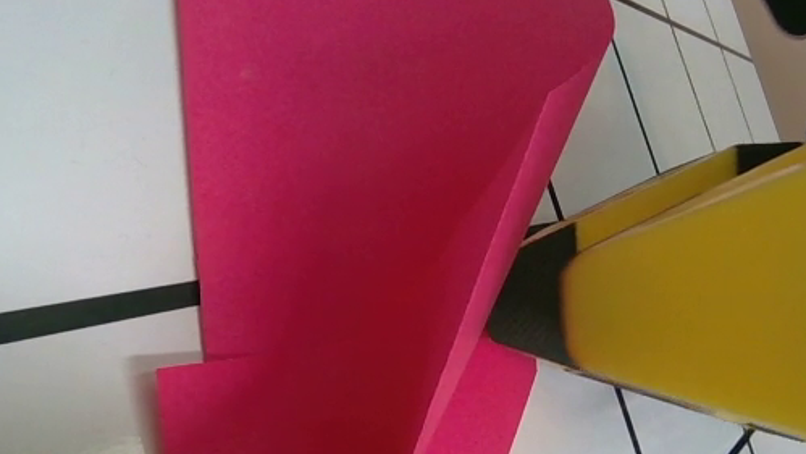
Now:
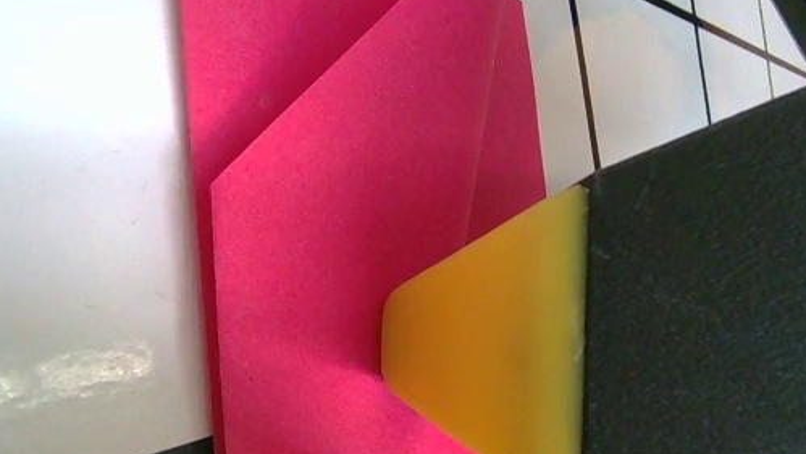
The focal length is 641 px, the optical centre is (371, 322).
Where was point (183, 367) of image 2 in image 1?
[159, 221]
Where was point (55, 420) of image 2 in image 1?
[51, 251]
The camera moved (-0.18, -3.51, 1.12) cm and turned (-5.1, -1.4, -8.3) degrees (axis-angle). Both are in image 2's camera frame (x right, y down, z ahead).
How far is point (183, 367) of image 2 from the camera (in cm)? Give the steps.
Match in image 1: (159, 221)
Lens distortion: small
Corrected for the turn = (159, 221) rotated by (5.1, 1.4, 8.3) degrees = (193, 134)
Shift in y = 134 - 367 = -233 px
Pixels from centre = 134 - 322 = -188 px
Depth = (focal length × move down - pixels from centre × move ahead) / shift = (641 × (-3.51) - (-188) × 1.12) / (-233) = (-2249.91 - (-210.56)) / (-233) = -2039.35 / (-233) = 8.8 cm
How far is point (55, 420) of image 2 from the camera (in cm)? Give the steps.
Match in image 1: (51, 251)
Lens distortion: small
Corrected for the turn = (51, 251) rotated by (5.1, 1.4, 8.3) degrees = (83, 149)
Shift in y = 149 - 420 = -271 px
Pixels from centre = 149 - 322 = -173 px
Depth = (focal length × move down - pixels from centre × move ahead) / shift = (641 × (-3.51) - (-173) × 1.12) / (-271) = (-2249.91 - (-193.76)) / (-271) = -2056.15 / (-271) = 7.6 cm
